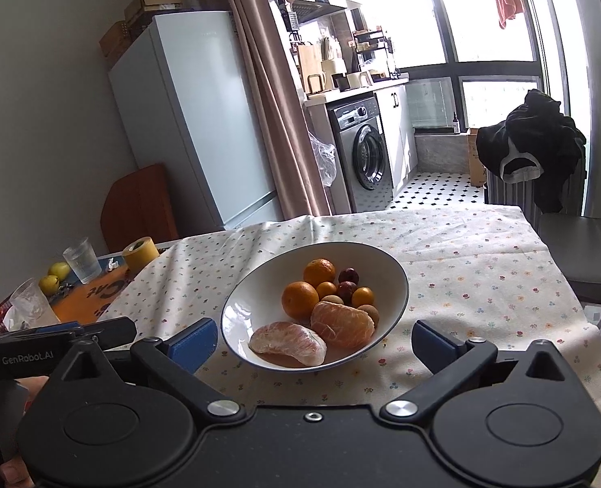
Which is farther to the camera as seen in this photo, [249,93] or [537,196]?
[249,93]

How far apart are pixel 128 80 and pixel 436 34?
242.3 centimetres

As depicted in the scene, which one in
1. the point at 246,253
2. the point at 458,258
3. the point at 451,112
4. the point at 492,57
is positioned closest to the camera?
the point at 458,258

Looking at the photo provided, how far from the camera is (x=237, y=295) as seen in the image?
0.362m

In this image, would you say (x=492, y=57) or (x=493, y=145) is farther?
(x=492, y=57)

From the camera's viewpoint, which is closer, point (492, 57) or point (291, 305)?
point (291, 305)

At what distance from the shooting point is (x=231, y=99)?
1095mm

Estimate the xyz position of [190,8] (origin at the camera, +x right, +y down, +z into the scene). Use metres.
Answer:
(-0.479, -0.996, 0.929)

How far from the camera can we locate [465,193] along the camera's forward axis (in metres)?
2.070

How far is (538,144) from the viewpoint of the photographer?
76.9 cm

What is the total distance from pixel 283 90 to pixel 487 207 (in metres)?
1.061

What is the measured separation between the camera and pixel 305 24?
6.958 feet

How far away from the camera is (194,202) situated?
1.151 m

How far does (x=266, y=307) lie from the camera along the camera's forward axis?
1.202ft

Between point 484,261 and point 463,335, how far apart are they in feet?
0.417

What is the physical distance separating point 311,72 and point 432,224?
1.482m

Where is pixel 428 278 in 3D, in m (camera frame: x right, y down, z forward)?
(0.155, 0.041, 0.345)

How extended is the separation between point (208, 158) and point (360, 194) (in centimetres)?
108.8

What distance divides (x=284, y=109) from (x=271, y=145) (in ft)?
0.580

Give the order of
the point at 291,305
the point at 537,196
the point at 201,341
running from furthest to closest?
the point at 537,196 → the point at 291,305 → the point at 201,341

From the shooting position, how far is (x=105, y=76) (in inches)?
42.16

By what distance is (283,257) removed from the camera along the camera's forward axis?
406 millimetres

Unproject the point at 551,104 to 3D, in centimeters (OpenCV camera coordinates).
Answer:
(90.7, -51.8, 72.8)
